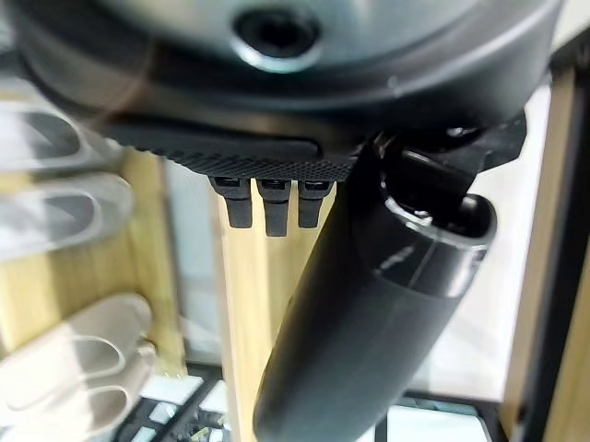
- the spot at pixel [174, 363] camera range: 0.64 metres.
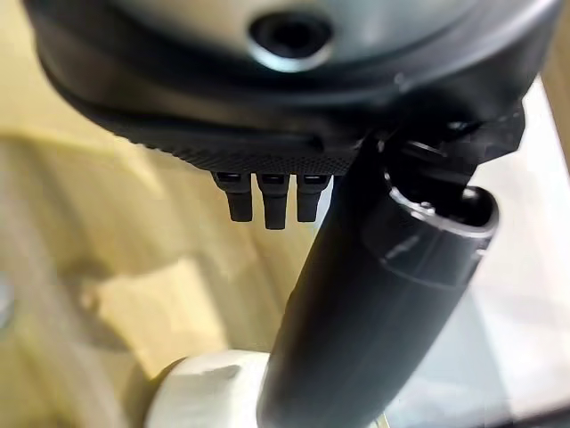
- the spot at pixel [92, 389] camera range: 0.11 metres.
